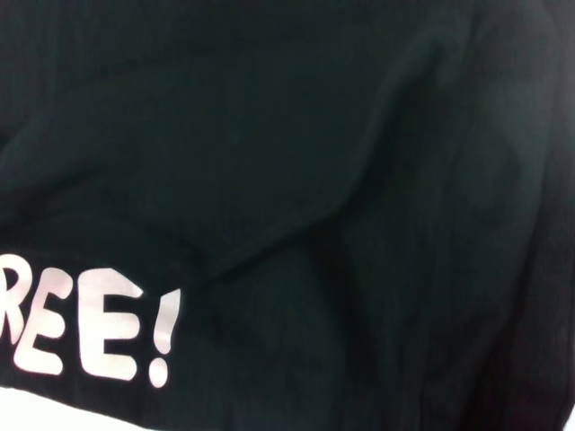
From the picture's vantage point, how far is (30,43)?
0.31 metres

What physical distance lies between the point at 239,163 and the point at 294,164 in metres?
0.03

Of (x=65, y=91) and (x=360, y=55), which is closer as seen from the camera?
(x=360, y=55)

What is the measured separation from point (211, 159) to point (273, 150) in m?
0.03

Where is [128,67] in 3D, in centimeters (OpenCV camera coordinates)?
(-8.3, -7.5, 27.5)

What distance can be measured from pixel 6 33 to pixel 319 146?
0.21m

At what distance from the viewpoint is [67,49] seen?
29.5 cm

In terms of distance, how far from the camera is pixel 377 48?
0.724 feet

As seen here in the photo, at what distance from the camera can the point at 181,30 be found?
0.26 metres

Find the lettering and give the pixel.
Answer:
(91, 333)

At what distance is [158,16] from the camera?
26.8 centimetres

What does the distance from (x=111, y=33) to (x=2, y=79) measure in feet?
0.28

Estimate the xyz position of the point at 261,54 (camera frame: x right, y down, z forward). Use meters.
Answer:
(-0.014, -0.073, 0.245)

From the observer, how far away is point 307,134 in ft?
0.77

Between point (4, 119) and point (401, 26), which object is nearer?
point (401, 26)

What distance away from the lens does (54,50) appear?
30.0 cm

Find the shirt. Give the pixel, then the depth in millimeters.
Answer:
(270, 135), 243 millimeters

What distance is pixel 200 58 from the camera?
0.26 meters

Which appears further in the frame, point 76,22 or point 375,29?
point 76,22
